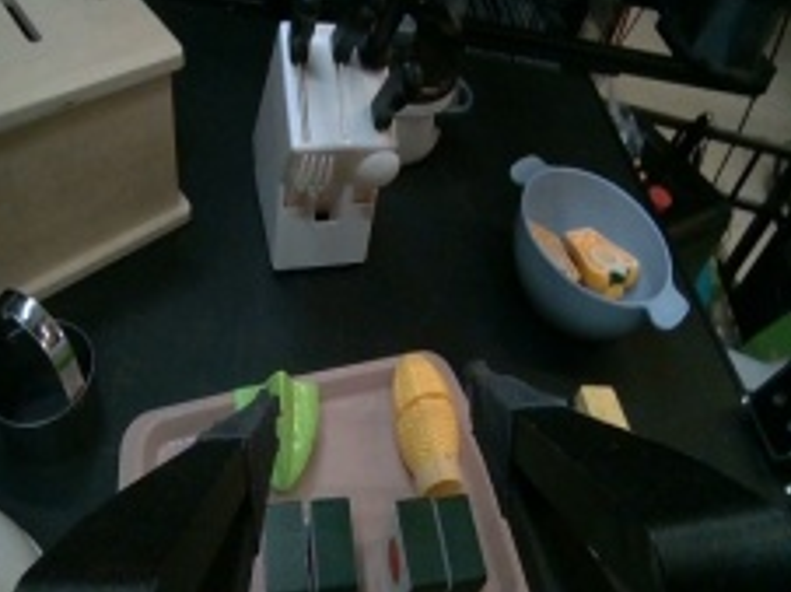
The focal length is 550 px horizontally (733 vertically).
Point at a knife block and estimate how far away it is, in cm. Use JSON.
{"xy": [337, 166], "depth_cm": 35.8}
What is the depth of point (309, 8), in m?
0.309
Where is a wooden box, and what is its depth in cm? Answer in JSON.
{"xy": [40, 96], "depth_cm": 30.5}
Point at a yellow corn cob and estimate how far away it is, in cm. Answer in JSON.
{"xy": [432, 425], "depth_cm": 31.7}
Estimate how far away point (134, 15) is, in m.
0.364
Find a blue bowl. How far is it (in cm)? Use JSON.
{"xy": [589, 250], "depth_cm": 43.3}
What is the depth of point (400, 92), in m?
0.322
